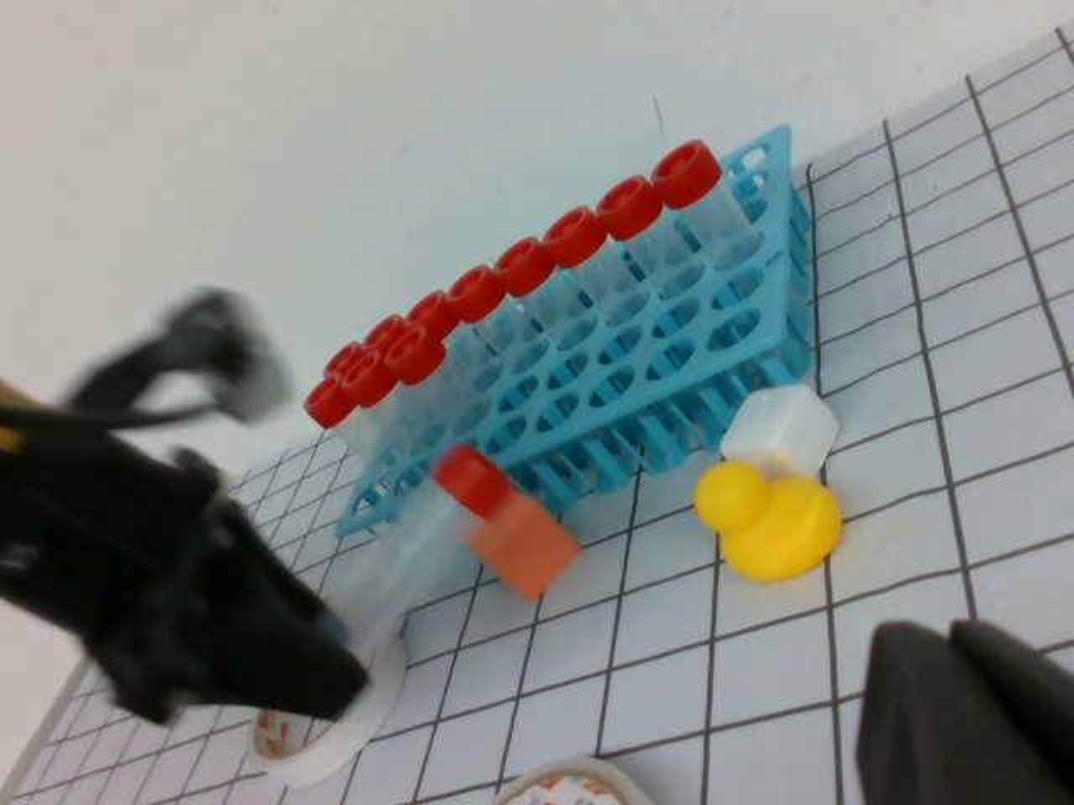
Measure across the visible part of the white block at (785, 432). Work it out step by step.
Actual size ~ 3.7 cm
Opposite edges: (740, 409), (827, 453)
Apparent size = sqrt((827 - 740)**2 + (453 - 409)**2) = 97 px
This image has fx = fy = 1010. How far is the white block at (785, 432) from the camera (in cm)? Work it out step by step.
Distance from the camera = focal length * actual size / apparent size = 1010 * 3.7 / 97 = 38.5 cm
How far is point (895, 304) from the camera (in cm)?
44.9
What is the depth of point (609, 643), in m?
0.405
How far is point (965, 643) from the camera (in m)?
0.106
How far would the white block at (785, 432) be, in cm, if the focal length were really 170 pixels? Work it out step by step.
Distance from the camera = focal length * actual size / apparent size = 170 * 3.7 / 97 = 6.5 cm
